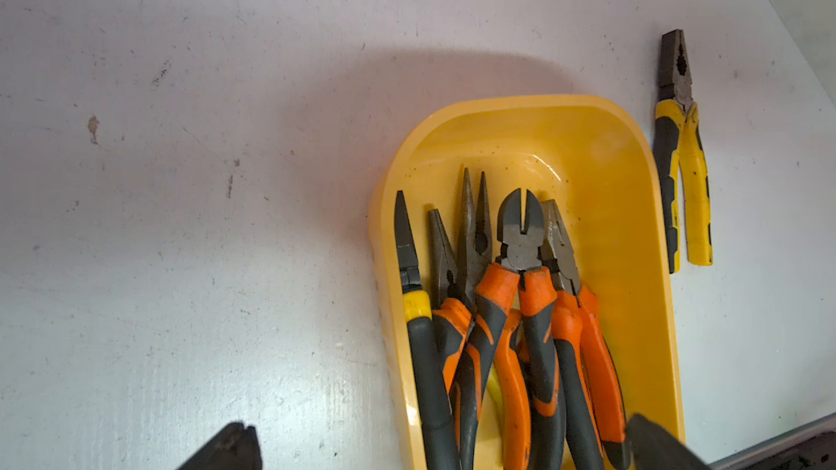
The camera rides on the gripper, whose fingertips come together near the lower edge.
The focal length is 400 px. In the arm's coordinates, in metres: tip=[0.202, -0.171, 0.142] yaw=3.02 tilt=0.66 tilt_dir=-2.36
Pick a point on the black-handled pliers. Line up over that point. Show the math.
Black-handled pliers: pixel (432, 414)
Spot straight below the gripper: (329, 329)
Error right in the image ≈ 0.038 m
Error up in the image ≈ -0.031 m
Image right, in the arm's axes = (cos(yaw), sin(yaw)) = (cos(3.02), sin(3.02)) = (-0.993, 0.121)
Image up, in the arm's axes = (-sin(yaw), cos(yaw)) = (-0.121, -0.993)
Move = error right × image right + error up × image up = 0.038 × (-0.993, 0.121) + (-0.031) × (-0.121, -0.993) = (-0.034, 0.035) m
Target = tip + move = (0.202, -0.171) + (-0.034, 0.035) = (0.168, -0.136) m
Distance to move = √((-0.034)² + 0.035²) = 0.049 m
Lined up to begin with (within 0.02 m)? 0.049 ≥ 0.02, so no
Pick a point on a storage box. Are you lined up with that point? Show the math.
Storage box: pixel (624, 213)
Spot straight below the gripper: (329, 329)
Error right in the image ≈ 0.169 m
Error up in the image ≈ 0.059 m
Image right, in the arm's axes = (cos(yaw), sin(yaw)) = (cos(3.02), sin(3.02)) = (-0.993, 0.121)
Image up, in the arm's axes = (-sin(yaw), cos(yaw)) = (-0.121, -0.993)
Move = error right × image right + error up × image up = 0.169 × (-0.993, 0.121) + 0.059 × (-0.121, -0.993) = (-0.175, -0.038) m
Target = tip + move = (0.202, -0.171) + (-0.175, -0.038) = (0.027, -0.209) m
Distance to move = √((-0.175)² + (-0.038)²) = 0.179 m
Lined up (within 0.02 m)? 0.179 ≥ 0.02, so no
